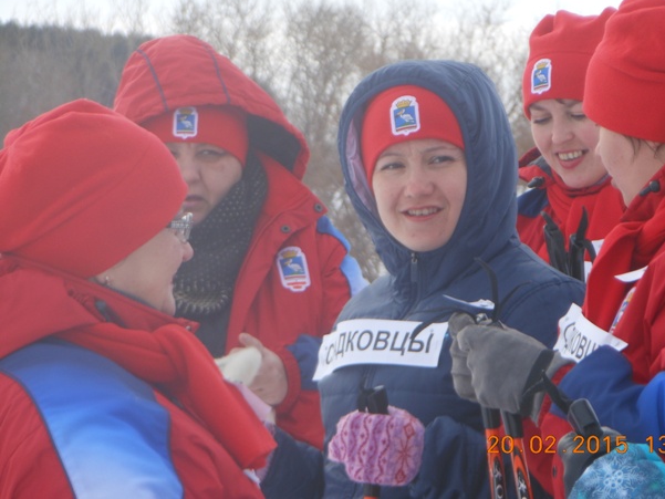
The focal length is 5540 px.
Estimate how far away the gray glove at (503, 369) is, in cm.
650.0
